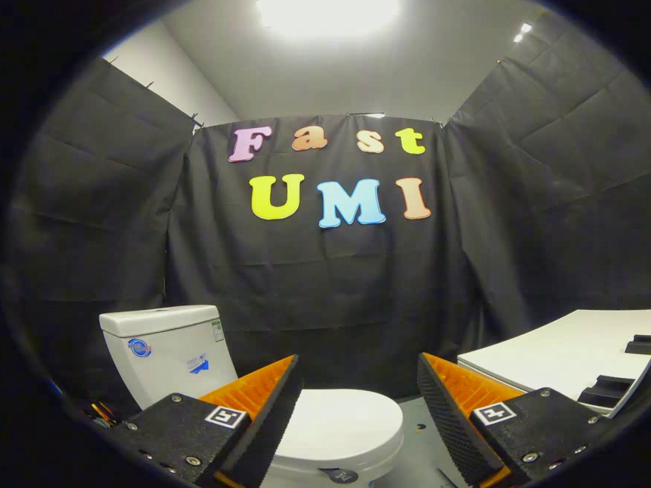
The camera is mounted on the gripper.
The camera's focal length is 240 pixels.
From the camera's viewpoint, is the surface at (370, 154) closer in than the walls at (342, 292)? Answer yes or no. no
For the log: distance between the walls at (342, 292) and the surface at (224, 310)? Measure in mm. 650 mm
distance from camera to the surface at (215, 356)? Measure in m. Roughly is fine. 0.55 m
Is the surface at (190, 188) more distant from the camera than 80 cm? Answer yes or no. yes
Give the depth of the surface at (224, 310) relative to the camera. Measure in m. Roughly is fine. 1.18 m
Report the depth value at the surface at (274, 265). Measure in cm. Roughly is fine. 127 cm
